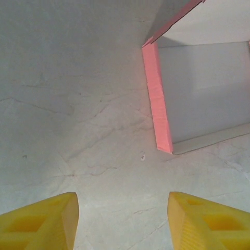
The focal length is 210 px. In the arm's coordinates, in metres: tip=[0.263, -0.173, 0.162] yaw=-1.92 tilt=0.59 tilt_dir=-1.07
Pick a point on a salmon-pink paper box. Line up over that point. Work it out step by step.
Salmon-pink paper box: at (158, 99)
Where the gripper would land: (69, 155)
Gap right in the image ≈ 0.100 m
Gap up in the image ≈ 0.062 m
Image right, in the arm's axes = (cos(yaw), sin(yaw)) = (cos(-1.92), sin(-1.92)) = (-0.342, -0.940)
Image up, in the arm's axes = (-sin(yaw), cos(yaw)) = (0.940, -0.342)
Move = gap right * image right + gap up * image up = 0.100 * (-0.342, -0.940) + 0.062 * (0.940, -0.342) = (0.024, -0.115) m
Goal = tip + move = (0.263, -0.173) + (0.024, -0.115) = (0.287, -0.288) m
Length of the move = sqrt(0.024^2 + (-0.115)^2) = 0.117 m
Lined up before the move (within 0.02 m)? 0.117 >= 0.02, so no
